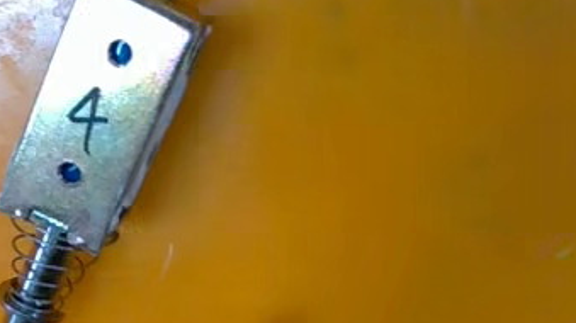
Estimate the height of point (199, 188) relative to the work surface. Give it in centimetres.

Approximately 0.0 cm

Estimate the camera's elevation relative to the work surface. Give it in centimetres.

Approximately 8.9 cm

